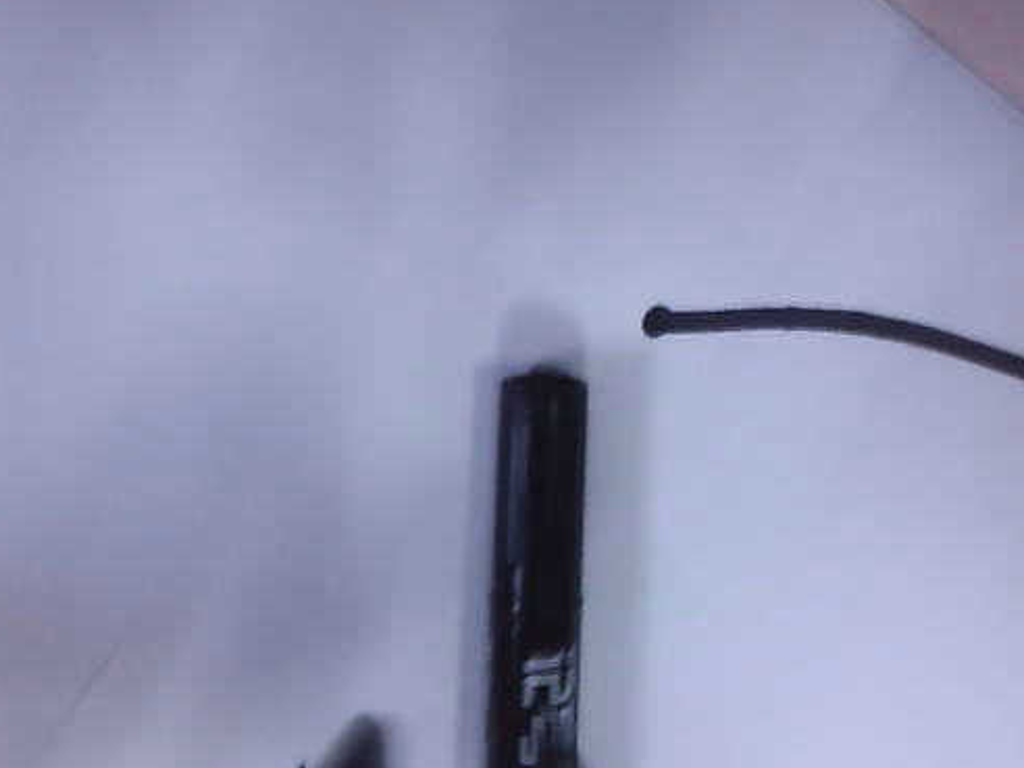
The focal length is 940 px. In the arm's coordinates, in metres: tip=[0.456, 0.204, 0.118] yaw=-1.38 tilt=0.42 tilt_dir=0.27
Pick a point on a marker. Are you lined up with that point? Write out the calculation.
Marker: pixel (538, 610)
Going straight down, the gripper lands at: (516, 535)
Offset right in the image ≈ 0.004 m
Offset up in the image ≈ -0.013 m
Image right, in the arm's axes = (cos(yaw), sin(yaw)) = (cos(-1.38), sin(-1.38)) = (0.190, -0.982)
Image up, in the arm's axes = (-sin(yaw), cos(yaw)) = (0.982, 0.190)
Move = offset right × image right + offset up × image up = 0.004 × (0.190, -0.982) + (-0.013) × (0.982, 0.190) = (-0.012, -0.006) m
Goal = tip + move = (0.456, 0.204) + (-0.012, -0.006) = (0.444, 0.198) m
Distance to move = √((-0.012)² + (-0.006)²) = 0.013 m
Lined up (within 0.02 m)? 0.013 < 0.02, so yes
